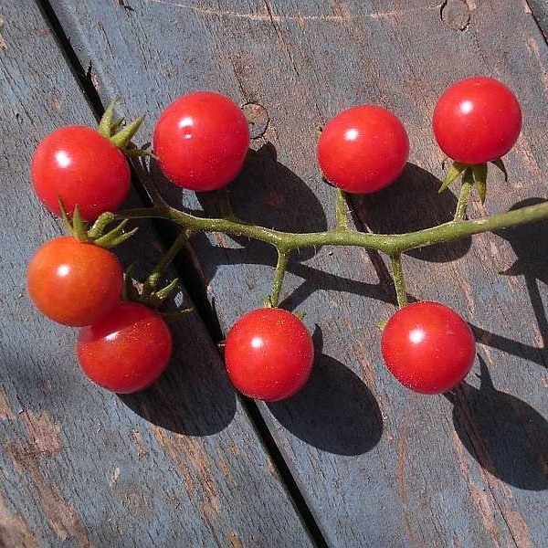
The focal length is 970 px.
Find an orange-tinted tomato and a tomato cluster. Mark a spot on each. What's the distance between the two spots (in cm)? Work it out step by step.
Orange-tinted tomato: pixel (74, 281), depth ≈ 20.4 cm
Tomato cluster: pixel (214, 164), depth ≈ 21.9 cm
Gap across the image ≈ 3.9 cm
Depth gap = 21.9 - 20.4 = 1.5 cm
Straight-line distance = √(gap across the image² + depth gap²) = √(3.9² + 1.5²) = 4.2 cm
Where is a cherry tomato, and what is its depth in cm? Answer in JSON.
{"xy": [202, 141], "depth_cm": 21.6}
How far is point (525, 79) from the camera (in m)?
0.253
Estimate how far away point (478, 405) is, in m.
0.248
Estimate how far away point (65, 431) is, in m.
0.235
